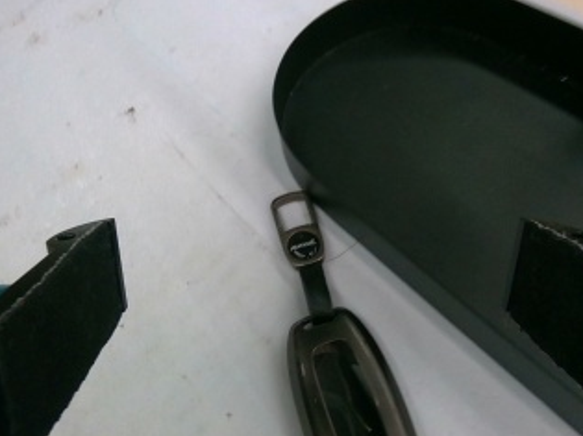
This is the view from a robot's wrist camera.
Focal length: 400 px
Prompt: 100 mm — is the black oval tray @ (450, 135) closer than that to the camera? Yes or no?
Response: no

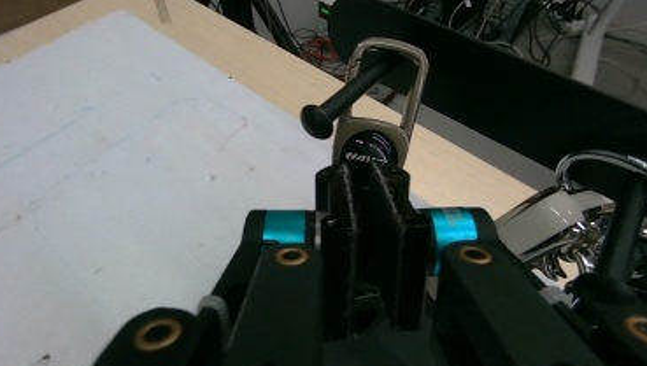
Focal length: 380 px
Prompt: 100 mm — is the point at (312, 177) closer than that to the camera? Yes or no?
Response: no

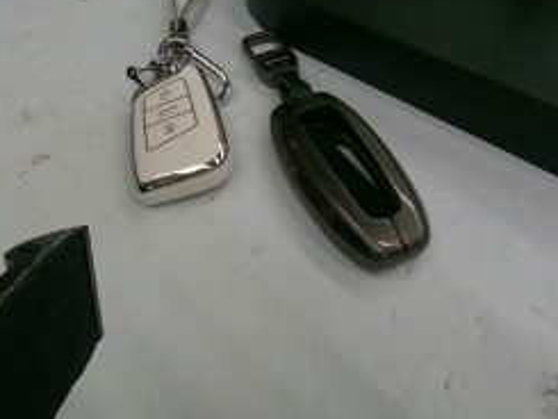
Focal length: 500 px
Prompt: 100 mm — is the point at (304, 105) closer than that to the camera? Yes or no?
Response: no

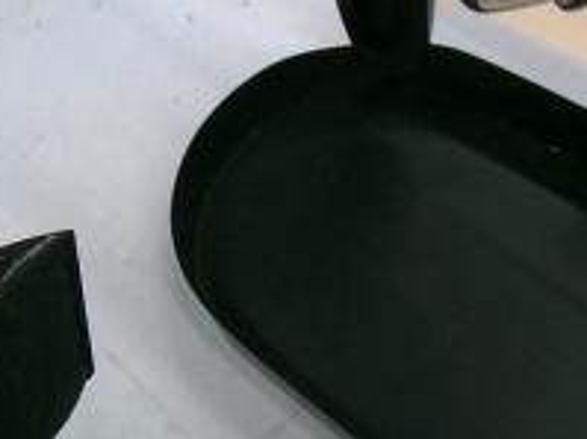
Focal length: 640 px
Prompt: 200 mm — is the tray @ (464, 319) closer than that to the camera? Yes or no?
Response: no

